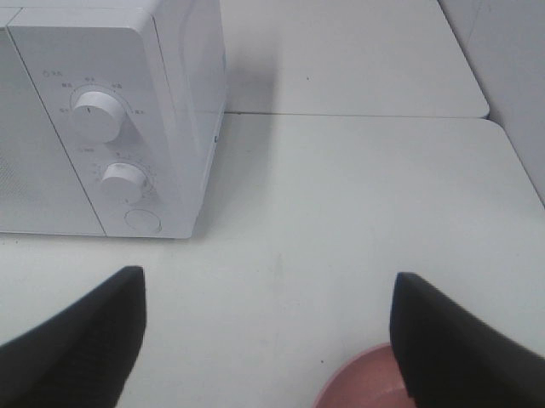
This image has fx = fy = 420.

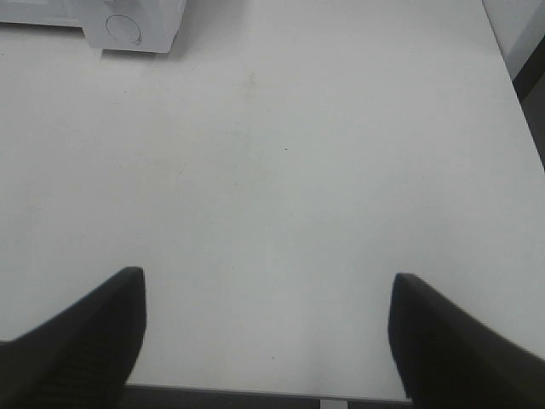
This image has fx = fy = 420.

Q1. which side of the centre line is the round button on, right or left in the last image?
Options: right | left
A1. left

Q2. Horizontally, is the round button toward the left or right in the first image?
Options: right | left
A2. left

